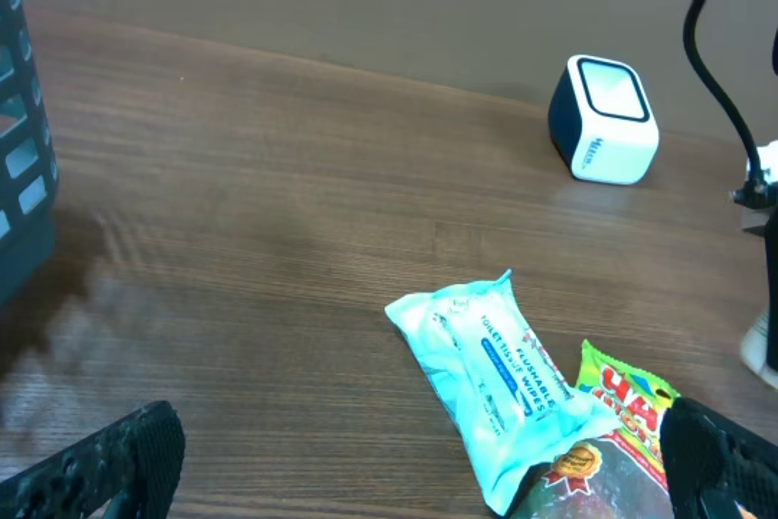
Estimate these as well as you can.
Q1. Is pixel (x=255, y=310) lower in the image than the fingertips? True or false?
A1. False.

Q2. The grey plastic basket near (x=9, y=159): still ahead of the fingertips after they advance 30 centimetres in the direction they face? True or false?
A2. false

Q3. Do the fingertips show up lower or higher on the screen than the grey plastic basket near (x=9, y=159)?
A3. The fingertips are lower in the photo.

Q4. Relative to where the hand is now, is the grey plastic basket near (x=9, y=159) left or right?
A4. Looks like left.

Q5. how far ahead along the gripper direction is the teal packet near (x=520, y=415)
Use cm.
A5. 9.5 centimetres forward.

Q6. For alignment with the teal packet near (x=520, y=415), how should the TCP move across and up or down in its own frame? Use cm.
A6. Move 4.6 centimetres right and 9.1 centimetres down.

